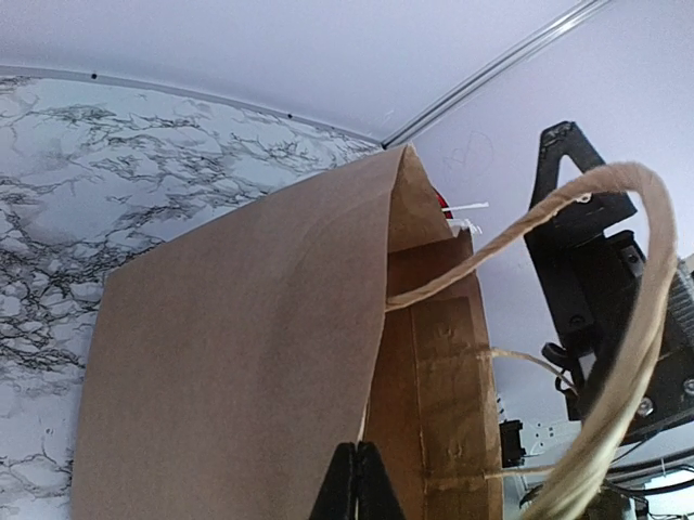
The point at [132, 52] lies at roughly 431 millimeters from the camera.
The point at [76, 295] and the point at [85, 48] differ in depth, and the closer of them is the point at [76, 295].
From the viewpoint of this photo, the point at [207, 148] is 522 millimeters away.
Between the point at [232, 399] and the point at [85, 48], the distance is 576 millimeters.
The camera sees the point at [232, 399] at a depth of 124 millimeters.
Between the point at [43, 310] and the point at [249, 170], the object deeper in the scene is the point at [249, 170].
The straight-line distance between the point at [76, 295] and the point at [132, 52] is 386 millimeters.
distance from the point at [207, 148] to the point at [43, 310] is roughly 345 millimeters
